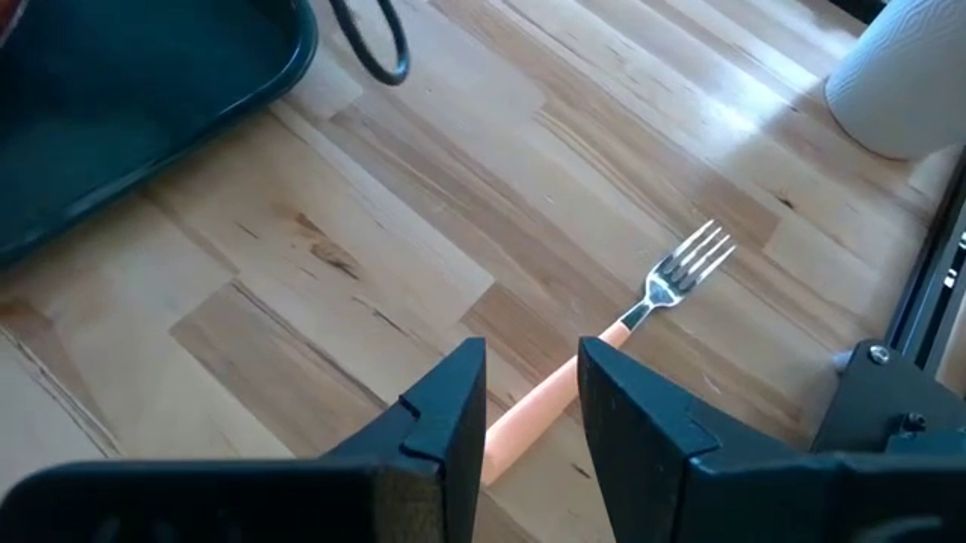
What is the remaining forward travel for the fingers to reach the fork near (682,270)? Something like 0.186 meters.
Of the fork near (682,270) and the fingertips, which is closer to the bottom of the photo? The fingertips are nearer the bottom of the photo than the fork near (682,270).
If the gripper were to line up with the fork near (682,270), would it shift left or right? Easy: right.
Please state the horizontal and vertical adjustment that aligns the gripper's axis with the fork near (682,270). You'd move 0.106 meters to the right and 0.048 meters down.
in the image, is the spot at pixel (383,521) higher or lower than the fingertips In the image, the spot at pixel (383,521) appears lower than the fingertips.
